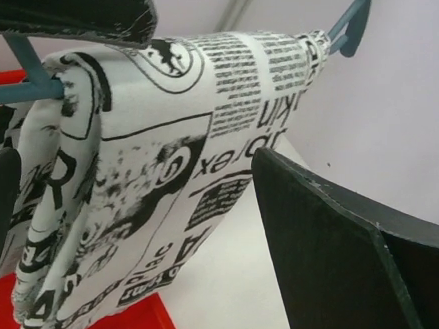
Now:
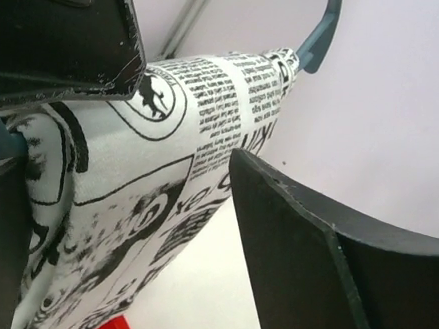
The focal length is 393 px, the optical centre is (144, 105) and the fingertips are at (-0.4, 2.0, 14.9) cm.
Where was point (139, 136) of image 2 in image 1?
[157, 87]
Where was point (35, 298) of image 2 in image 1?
[77, 234]
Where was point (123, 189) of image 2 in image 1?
[145, 133]
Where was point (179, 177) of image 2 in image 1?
[199, 132]
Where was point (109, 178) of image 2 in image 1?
[131, 120]
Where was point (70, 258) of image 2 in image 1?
[101, 191]
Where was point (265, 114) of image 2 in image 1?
[287, 84]
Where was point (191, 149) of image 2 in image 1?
[209, 107]
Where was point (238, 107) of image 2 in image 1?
[257, 75]
